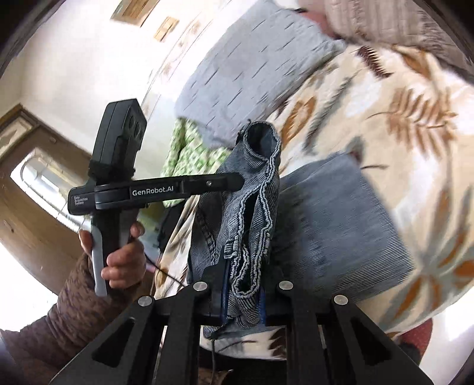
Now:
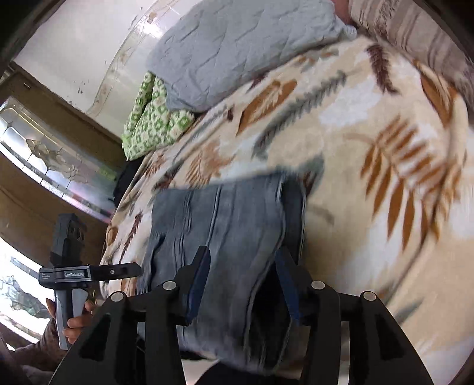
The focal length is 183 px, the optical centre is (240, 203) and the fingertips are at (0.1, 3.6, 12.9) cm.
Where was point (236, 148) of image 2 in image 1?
[287, 157]
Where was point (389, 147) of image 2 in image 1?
[399, 109]
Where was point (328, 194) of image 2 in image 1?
[375, 153]
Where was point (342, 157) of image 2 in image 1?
[373, 129]
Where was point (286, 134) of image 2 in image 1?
[325, 132]
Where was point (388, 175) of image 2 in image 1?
[406, 124]
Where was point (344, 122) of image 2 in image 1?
[364, 108]
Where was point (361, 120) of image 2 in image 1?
[375, 101]
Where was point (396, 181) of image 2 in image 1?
[413, 125]
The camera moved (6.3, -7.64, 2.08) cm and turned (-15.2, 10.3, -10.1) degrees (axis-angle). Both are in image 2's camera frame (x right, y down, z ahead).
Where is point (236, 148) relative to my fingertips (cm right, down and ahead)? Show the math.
In image 1: (287, 157)
Lens distortion: small
Without the rotation = (287, 157) rotated by (15.2, -10.3, 10.1) degrees = (268, 110)
Disparity in y = 110 - 148 = -38 px
Pixels from centre = 110 - 203 = -93 px
Depth = (focal length * move down - pixels from centre * move ahead) / disparity = (183 * (-7.64) - (-93) * 2.08) / (-38) = (-1398.12 - (-193.44)) / (-38) = -1204.68 / (-38) = 31.7 cm
Right of the camera = (x - centre x) * depth / focal length = (236 - 240) * 31.7 / 183 = -0.7 cm
Down from the camera = (y - centre y) * depth / focal length = (148 - 203) * 31.7 / 183 = -9.5 cm
From the fingertips = (right, down, depth) - fingertips = (-0.7, -9.5, 31.7) - (0.1, 3.6, 12.9) = (-0.8, -13.1, 18.8) cm
Between the fingers? no
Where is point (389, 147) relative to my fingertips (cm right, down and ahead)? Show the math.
In image 1: (399, 109)
Lens distortion: too large to triangulate
Depth by eye ~ 14.0 cm
Right of the camera ~ 16.0 cm
Down from the camera ~ -6.0 cm
From the fingertips = (right, down, depth) - fingertips = (16.0, -6.0, 14.0) - (0.1, 3.6, 12.9) = (15.9, -9.6, 1.1) cm
Between the fingers? no
